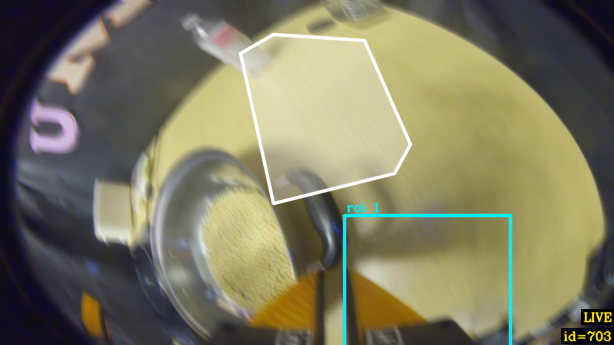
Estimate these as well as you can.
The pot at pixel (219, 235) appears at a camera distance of 26.9 centimeters.
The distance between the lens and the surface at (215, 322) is 20.6 centimeters.
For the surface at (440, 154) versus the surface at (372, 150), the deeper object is the surface at (372, 150).
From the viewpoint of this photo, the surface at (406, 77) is 19.4 centimeters away.
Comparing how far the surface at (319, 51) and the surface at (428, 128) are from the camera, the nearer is the surface at (428, 128).
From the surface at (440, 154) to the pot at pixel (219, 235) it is 29.7 centimeters.
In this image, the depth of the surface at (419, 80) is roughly 18.5 centimeters.
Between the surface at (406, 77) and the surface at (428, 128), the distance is 7.8 centimeters.
